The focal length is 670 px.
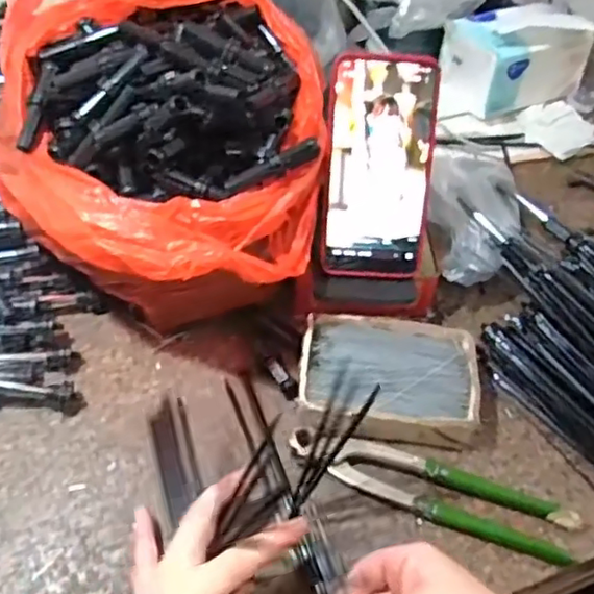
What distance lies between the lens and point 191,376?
20.72 inches

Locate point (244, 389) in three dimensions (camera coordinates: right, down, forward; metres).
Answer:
(-0.039, 0.069, 0.521)

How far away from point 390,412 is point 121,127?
11.02 inches

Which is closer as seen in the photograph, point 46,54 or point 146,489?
point 146,489

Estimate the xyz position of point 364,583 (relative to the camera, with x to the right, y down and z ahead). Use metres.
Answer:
(0.041, 0.169, 0.406)

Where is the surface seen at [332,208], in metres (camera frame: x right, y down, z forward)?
(0.028, -0.067, 0.499)

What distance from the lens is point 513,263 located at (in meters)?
0.55

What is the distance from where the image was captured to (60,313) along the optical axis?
1.827ft

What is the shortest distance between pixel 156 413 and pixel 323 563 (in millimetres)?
168

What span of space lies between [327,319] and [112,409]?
17.3 centimetres

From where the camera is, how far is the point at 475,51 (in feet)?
2.28

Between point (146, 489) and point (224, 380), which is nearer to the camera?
point (146, 489)

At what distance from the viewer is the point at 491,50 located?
2.207 ft

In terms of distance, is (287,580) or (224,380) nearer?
(287,580)

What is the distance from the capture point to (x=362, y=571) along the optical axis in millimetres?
409

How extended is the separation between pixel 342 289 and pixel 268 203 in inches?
3.89

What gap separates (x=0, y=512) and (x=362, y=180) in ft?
1.09

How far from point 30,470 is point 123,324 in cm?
13.1

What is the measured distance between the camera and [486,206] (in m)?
0.57

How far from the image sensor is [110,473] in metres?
0.48

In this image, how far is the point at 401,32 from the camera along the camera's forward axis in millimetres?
719
